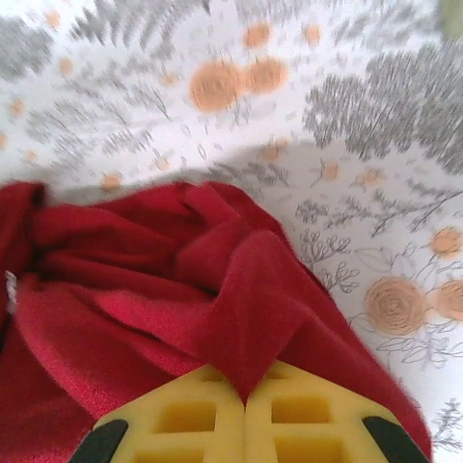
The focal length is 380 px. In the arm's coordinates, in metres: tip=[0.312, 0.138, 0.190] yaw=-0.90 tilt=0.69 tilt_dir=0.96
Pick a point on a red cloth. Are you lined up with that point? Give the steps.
Red cloth: pixel (151, 285)
Going straight down, the gripper lands at: (301, 336)
Offset right in the picture ≈ -0.086 m
Offset up in the picture ≈ 0.035 m
Picture right, in the arm's axes = (cos(yaw), sin(yaw)) = (cos(-0.90), sin(-0.90)) = (0.622, -0.783)
Picture up, in the arm's axes = (-sin(yaw), cos(yaw)) = (0.783, 0.622)
Move = offset right × picture right + offset up × picture up = -0.086 × (0.622, -0.783) + 0.035 × (0.783, 0.622) = (-0.026, 0.089) m
Goal = tip + move = (0.312, 0.138) + (-0.026, 0.089) = (0.286, 0.227) m
Length of the move = √((-0.026)² + 0.089²) = 0.093 m
Lined up (within 0.02 m)? 0.093 ≥ 0.02, so no
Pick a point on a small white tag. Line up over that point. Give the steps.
Small white tag: pixel (12, 282)
Going straight down, the gripper lands at: (301, 336)
Offset right in the picture ≈ -0.203 m
Offset up in the picture ≈ 0.041 m
Picture right, in the arm's axes = (cos(yaw), sin(yaw)) = (cos(-0.90), sin(-0.90)) = (0.622, -0.783)
Picture up, in the arm's axes = (-sin(yaw), cos(yaw)) = (0.783, 0.622)
Move = offset right × picture right + offset up × picture up = -0.203 × (0.622, -0.783) + 0.041 × (0.783, 0.622) = (-0.094, 0.184) m
Goal = tip + move = (0.312, 0.138) + (-0.094, 0.184) = (0.218, 0.322) m
Length of the move = √((-0.094)² + 0.184²) = 0.207 m
Already lined up (within 0.02 m)? 0.207 ≥ 0.02, so no
